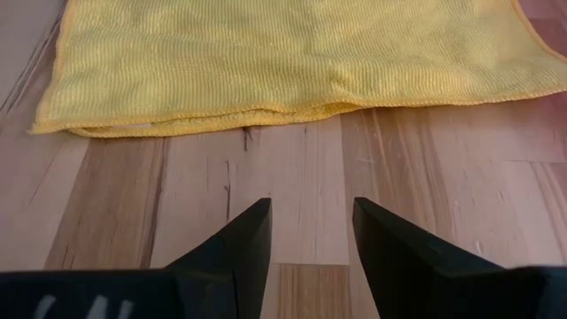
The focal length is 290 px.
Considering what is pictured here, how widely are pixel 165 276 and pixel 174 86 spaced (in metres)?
0.144

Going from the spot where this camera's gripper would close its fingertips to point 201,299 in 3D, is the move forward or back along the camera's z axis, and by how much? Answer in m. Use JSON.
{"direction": "back", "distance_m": 0.067}

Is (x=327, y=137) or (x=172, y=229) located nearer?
(x=172, y=229)

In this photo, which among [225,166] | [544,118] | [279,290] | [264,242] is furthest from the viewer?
[544,118]

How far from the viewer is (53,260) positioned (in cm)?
12.1

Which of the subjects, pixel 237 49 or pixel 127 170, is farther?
pixel 237 49

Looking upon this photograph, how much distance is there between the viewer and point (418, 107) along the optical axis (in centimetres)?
17.1

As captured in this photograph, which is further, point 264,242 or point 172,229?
point 172,229

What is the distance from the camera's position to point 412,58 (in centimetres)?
17.5

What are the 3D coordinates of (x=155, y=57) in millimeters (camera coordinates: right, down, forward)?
(-76, -61, 167)

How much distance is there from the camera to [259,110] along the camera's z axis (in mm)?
160

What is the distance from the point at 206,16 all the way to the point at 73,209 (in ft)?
0.451

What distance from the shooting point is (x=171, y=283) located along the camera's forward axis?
0.035m

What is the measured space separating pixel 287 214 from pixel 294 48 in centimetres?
10.6

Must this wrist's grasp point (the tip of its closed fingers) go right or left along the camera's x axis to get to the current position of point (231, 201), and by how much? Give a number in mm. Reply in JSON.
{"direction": "left", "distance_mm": 36}

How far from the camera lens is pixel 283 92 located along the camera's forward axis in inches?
6.42

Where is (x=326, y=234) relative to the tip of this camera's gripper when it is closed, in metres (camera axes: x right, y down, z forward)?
(0.009, 0.016, 0.025)

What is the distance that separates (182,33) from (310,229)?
0.467 feet

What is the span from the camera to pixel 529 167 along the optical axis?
0.517 ft

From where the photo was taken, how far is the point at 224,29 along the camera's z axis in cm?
18.2

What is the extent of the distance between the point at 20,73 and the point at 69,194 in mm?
87

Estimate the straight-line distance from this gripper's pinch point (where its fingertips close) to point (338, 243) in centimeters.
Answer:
3.4

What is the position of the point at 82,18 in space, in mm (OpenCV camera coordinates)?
(-127, -89, 178)

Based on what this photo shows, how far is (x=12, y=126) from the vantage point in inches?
5.84

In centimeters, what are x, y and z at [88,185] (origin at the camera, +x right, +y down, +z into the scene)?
(-9.5, 1.2, 13.7)

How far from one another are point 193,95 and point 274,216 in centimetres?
8.0

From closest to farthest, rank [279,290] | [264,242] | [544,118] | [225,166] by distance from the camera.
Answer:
[264,242] < [279,290] < [225,166] < [544,118]
